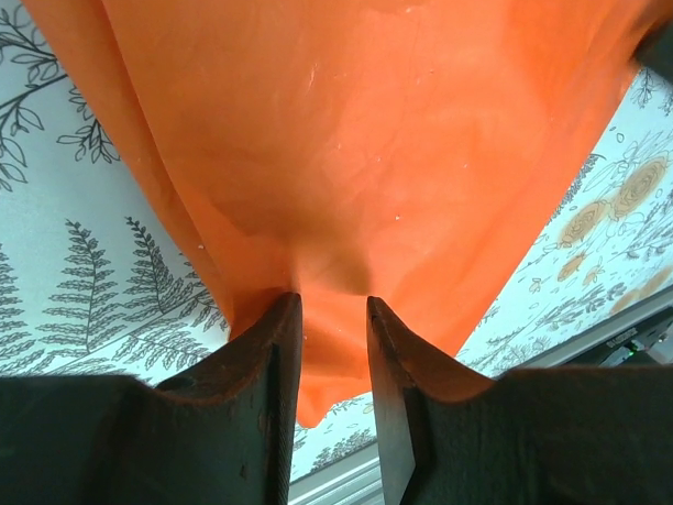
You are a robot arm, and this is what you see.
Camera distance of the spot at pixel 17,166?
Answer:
About 8.6 centimeters.
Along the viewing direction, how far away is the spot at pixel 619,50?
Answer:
About 15.1 centimeters.
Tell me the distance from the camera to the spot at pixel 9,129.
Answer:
About 8.1 centimeters.
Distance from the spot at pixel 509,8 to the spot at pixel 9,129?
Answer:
About 12.5 centimeters.
